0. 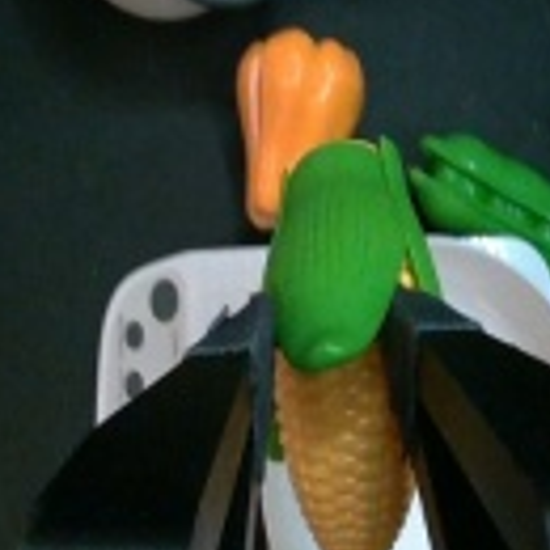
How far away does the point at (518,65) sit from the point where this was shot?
0.307m.
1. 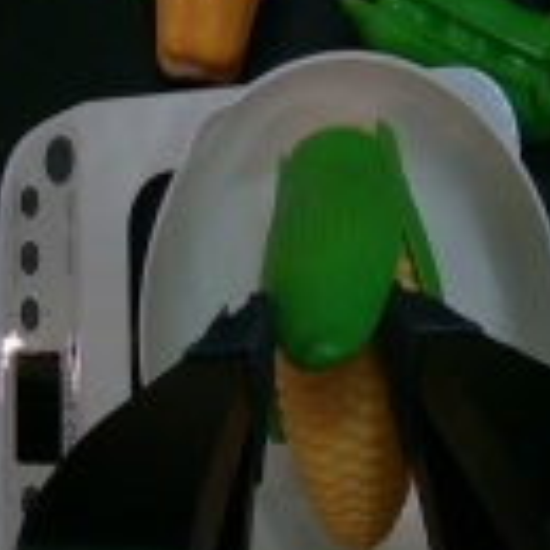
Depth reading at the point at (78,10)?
0.274m from the camera.
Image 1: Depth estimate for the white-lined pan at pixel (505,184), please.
Somewhere near 0.192m.
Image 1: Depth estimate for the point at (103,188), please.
Roughly 0.242m.
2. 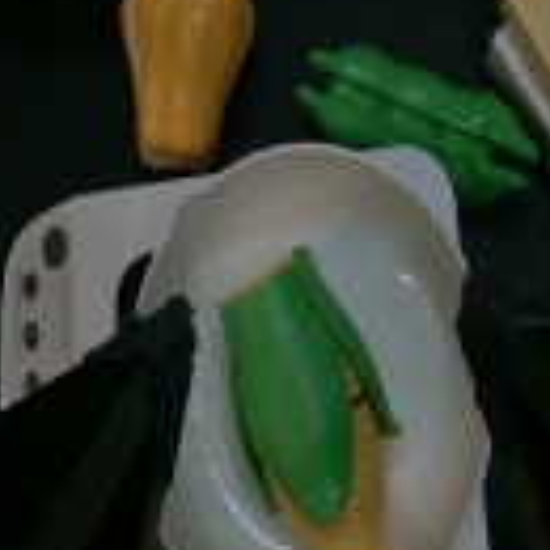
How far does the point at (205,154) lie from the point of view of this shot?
Close to 0.272m.
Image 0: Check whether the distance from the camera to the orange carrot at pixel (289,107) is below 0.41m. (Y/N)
Y
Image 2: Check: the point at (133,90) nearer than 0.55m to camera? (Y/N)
Y
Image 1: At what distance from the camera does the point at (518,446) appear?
Roughly 0.084m from the viewpoint.
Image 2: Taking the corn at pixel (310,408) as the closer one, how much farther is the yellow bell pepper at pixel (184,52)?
0.034m.
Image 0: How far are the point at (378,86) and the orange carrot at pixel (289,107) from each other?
0.059m or so.
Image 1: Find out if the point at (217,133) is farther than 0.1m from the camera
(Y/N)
Y
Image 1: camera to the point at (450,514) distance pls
I'd estimate 0.115m.
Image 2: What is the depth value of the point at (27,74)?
The camera is 0.313m from the point at (27,74).
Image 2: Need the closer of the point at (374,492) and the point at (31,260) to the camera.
The point at (374,492), it seems.
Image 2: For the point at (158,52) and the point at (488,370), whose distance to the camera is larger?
Farther: the point at (158,52)
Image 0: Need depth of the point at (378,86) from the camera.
Somewhere near 0.307m.
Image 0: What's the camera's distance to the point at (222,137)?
About 0.311m.
